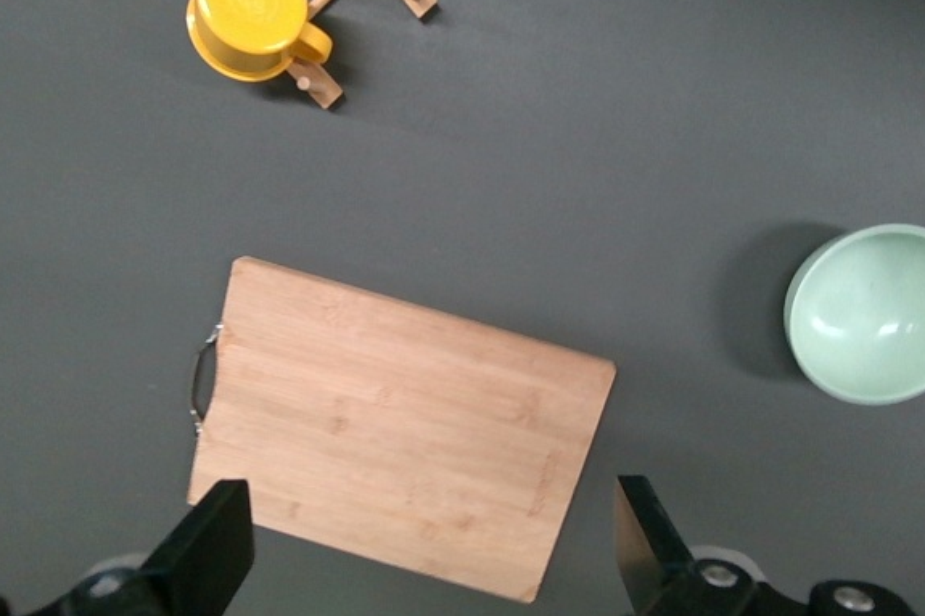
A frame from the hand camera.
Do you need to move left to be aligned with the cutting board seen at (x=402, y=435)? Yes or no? Yes
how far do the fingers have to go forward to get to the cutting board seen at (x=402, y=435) Approximately 14.8 in
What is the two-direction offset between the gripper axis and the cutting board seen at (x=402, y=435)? Left by 2.1 in, then down by 4.2 in
